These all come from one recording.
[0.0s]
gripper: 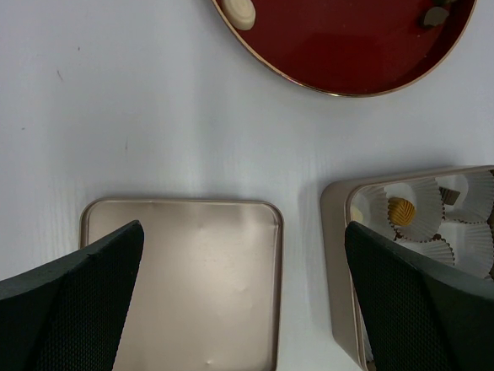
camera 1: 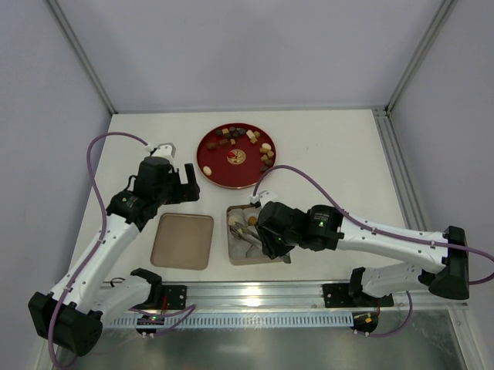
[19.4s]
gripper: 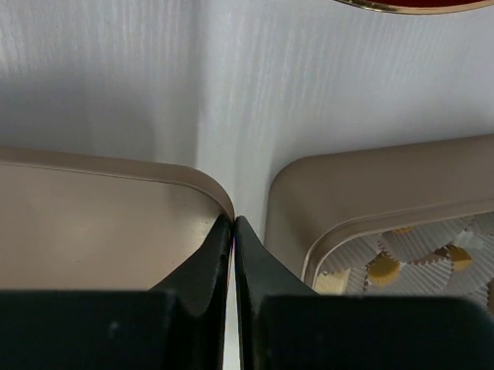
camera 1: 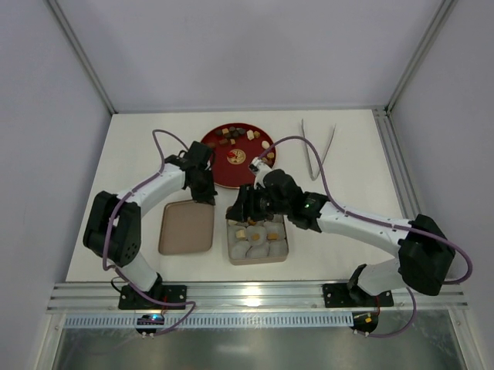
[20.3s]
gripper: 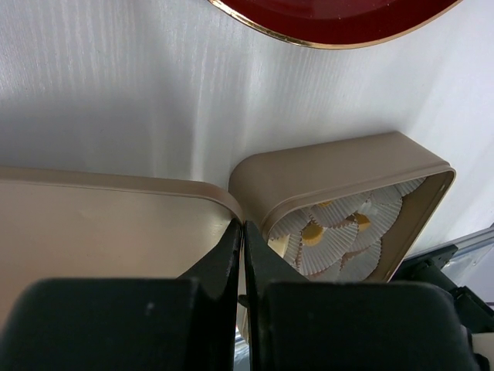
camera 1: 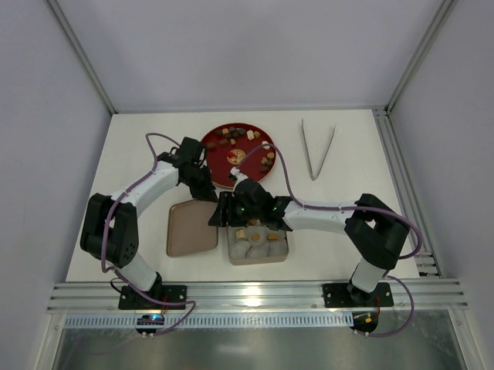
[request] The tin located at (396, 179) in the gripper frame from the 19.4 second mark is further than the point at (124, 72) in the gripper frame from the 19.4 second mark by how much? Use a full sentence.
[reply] The front-to-back separation from the point at (124, 72) in the gripper frame from the 19.4 second mark back to the tin located at (396, 179) in the gripper frame from the 19.4 second mark is 4.3 centimeters.
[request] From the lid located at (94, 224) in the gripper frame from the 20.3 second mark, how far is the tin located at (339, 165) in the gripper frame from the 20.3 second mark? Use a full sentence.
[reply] A straight line from the lid located at (94, 224) in the gripper frame from the 20.3 second mark to the tin located at (339, 165) in the gripper frame from the 20.3 second mark would be 16.5 centimeters long.
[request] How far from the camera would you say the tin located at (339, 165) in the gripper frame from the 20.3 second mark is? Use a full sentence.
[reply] The tin located at (339, 165) in the gripper frame from the 20.3 second mark has a depth from the camera of 22.2 centimeters.
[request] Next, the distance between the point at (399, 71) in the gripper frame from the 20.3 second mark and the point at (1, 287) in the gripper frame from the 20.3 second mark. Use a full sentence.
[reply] A straight line from the point at (399, 71) in the gripper frame from the 20.3 second mark to the point at (1, 287) in the gripper frame from the 20.3 second mark would be 30.6 centimeters long.
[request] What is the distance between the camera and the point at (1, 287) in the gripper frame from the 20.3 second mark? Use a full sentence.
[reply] The point at (1, 287) in the gripper frame from the 20.3 second mark is at a depth of 17.6 centimeters.
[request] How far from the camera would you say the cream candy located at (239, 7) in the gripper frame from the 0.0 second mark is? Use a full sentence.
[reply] Relative to the camera, the cream candy located at (239, 7) in the gripper frame from the 0.0 second mark sits at a depth of 30.1 centimeters.
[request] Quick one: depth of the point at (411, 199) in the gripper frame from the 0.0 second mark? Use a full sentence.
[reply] From the lens, the point at (411, 199) in the gripper frame from the 0.0 second mark is about 35.4 centimeters away.
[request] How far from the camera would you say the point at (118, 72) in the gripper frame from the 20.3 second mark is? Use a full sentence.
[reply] By my estimate, the point at (118, 72) in the gripper frame from the 20.3 second mark is 15.0 centimeters from the camera.
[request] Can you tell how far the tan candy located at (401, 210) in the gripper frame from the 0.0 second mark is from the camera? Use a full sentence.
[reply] By my estimate, the tan candy located at (401, 210) in the gripper frame from the 0.0 second mark is 34.0 centimeters from the camera.
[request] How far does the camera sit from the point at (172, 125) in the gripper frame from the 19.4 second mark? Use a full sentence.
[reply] The camera sees the point at (172, 125) in the gripper frame from the 19.4 second mark at a depth of 17.7 centimeters.
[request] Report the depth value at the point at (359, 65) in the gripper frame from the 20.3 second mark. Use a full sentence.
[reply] In camera coordinates, the point at (359, 65) in the gripper frame from the 20.3 second mark has a depth of 21.2 centimeters.
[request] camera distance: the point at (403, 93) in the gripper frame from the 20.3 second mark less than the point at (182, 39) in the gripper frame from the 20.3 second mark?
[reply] no
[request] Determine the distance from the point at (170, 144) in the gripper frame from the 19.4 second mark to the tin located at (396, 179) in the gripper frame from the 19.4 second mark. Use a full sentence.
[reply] The direct distance between the point at (170, 144) in the gripper frame from the 19.4 second mark and the tin located at (396, 179) in the gripper frame from the 19.4 second mark works out to 11.5 centimeters.
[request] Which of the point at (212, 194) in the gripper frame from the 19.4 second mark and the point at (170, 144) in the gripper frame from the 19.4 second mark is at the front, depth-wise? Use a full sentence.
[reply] Between the point at (212, 194) in the gripper frame from the 19.4 second mark and the point at (170, 144) in the gripper frame from the 19.4 second mark, the one that comes first in depth is the point at (212, 194) in the gripper frame from the 19.4 second mark.
